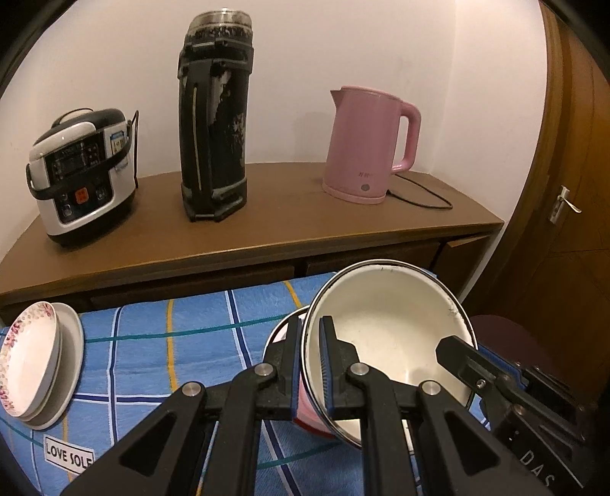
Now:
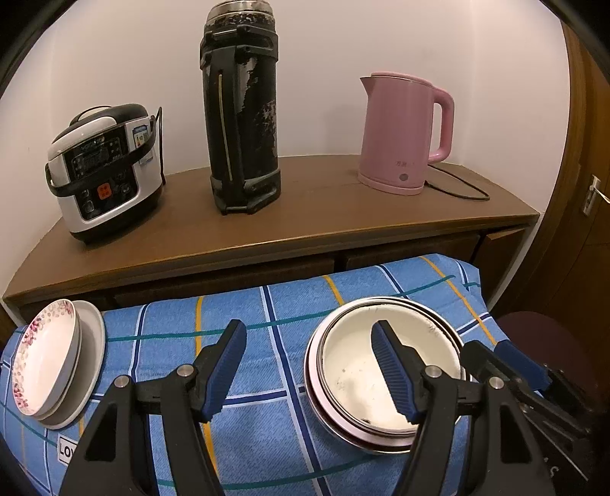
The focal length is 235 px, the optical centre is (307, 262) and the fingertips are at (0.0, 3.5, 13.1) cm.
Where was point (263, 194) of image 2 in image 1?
[230, 202]
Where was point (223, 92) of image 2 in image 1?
[197, 105]
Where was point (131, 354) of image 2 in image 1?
[109, 354]
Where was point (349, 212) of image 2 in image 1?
[310, 221]
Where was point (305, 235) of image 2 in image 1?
[268, 244]
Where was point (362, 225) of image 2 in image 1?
[324, 234]
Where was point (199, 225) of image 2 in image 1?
[170, 231]
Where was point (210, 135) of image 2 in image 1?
[183, 146]
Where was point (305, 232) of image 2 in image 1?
[268, 241]
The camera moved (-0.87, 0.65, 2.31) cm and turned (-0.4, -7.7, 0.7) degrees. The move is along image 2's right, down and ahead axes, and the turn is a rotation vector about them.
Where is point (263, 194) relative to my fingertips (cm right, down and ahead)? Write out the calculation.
Same point in image 1: (230, 202)
Lens distortion: small
Without the rotation = (230, 202) rotated by (0.4, 7.7, -0.7) degrees = (263, 203)
Disparity in y = 203 − 194 = 9 px, too small to triangulate
Depth ≈ 33.6 cm
Right of the camera ≈ -6.5 cm
Down from the camera ≈ -10.2 cm
Offset = (right, down, depth) − fingertips = (-6.5, -10.2, 33.6) − (0.0, 3.5, 13.1) = (-6.5, -13.7, 20.5) cm
Between the fingers? no
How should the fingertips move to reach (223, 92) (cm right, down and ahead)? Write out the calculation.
Same point in image 1: (197, 105)
Lens distortion: too large to triangulate
Depth ≈ 20.7 cm
Right of the camera ≈ -9.7 cm
Down from the camera ≈ -19.8 cm
Offset = (right, down, depth) − fingertips = (-9.7, -19.8, 20.7) − (0.0, 3.5, 13.1) = (-9.7, -23.3, 7.6) cm
Between the fingers? no
